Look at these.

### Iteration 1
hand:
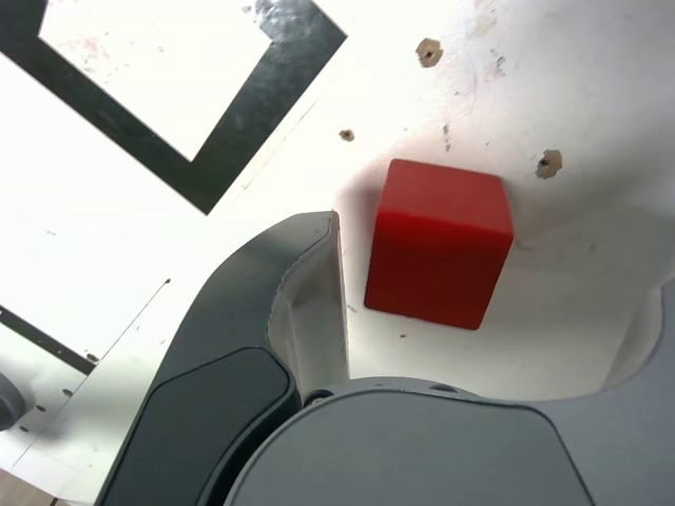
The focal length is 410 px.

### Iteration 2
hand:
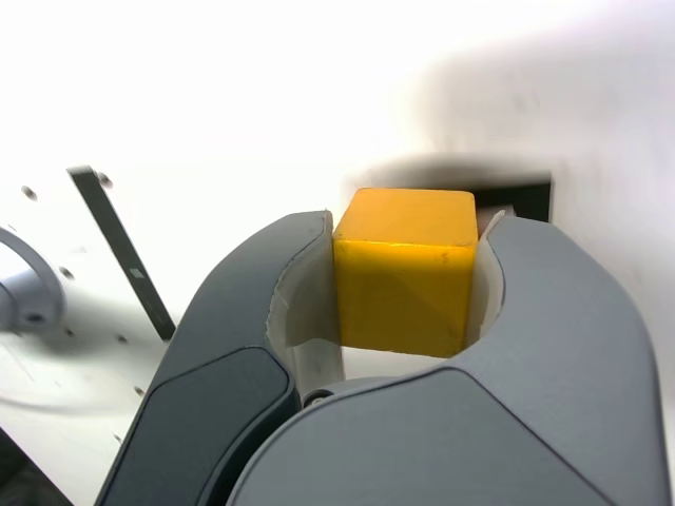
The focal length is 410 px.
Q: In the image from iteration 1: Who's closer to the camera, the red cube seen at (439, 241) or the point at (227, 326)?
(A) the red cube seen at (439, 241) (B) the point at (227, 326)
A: (B) the point at (227, 326)
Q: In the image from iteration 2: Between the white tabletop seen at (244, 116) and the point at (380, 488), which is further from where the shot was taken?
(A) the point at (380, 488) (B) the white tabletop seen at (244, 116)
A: (B) the white tabletop seen at (244, 116)
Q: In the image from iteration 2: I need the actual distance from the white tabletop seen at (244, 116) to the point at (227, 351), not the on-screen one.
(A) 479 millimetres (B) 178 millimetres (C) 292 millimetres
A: (B) 178 millimetres
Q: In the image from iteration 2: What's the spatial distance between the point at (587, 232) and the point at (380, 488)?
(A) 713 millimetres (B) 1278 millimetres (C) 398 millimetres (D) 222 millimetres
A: (D) 222 millimetres
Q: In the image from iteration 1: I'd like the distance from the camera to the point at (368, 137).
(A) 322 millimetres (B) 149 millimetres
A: (B) 149 millimetres
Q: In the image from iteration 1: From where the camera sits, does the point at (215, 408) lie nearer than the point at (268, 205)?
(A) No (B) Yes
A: (B) Yes
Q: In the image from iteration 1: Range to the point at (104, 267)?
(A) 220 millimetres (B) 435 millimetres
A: (A) 220 millimetres
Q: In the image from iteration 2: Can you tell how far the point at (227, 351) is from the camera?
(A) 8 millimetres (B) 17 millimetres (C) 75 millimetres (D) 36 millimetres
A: (C) 75 millimetres
